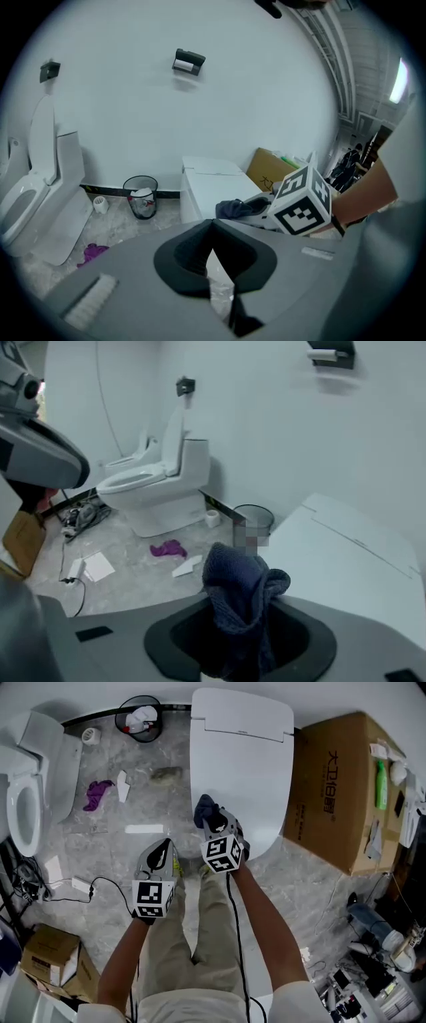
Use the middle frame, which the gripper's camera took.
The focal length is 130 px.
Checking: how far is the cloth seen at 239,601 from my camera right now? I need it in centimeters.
approximately 7.8 cm
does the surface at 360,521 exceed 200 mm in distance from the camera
yes
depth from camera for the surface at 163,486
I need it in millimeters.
approximately 822 mm
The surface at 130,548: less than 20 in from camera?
no
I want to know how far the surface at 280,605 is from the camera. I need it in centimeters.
approximately 6.4 cm
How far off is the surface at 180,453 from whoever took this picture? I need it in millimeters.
approximately 798 mm
